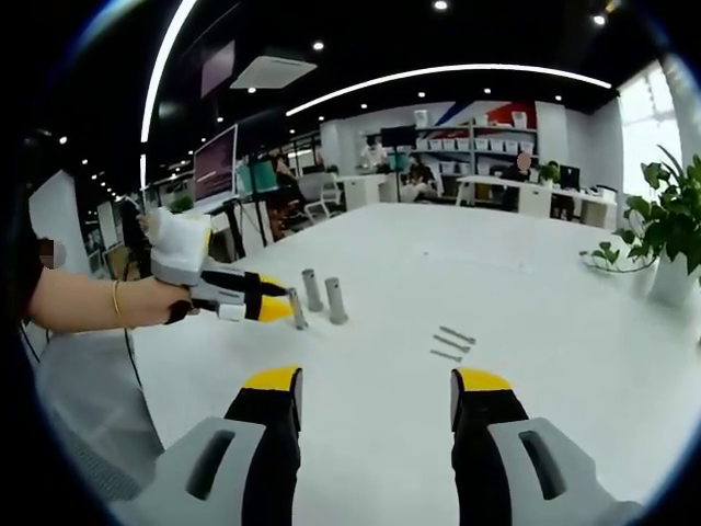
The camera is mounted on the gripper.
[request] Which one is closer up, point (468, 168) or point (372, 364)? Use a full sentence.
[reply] Of point (468, 168) and point (372, 364), the lower depth value goes to point (372, 364).
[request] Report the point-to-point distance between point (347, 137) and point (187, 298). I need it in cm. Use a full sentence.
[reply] The estimated distance from point (187, 298) to point (347, 137) is 632.7 centimetres.
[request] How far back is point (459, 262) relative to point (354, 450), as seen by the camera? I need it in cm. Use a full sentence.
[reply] From the camera, point (459, 262) is more distant than point (354, 450) by 31.3 centimetres.
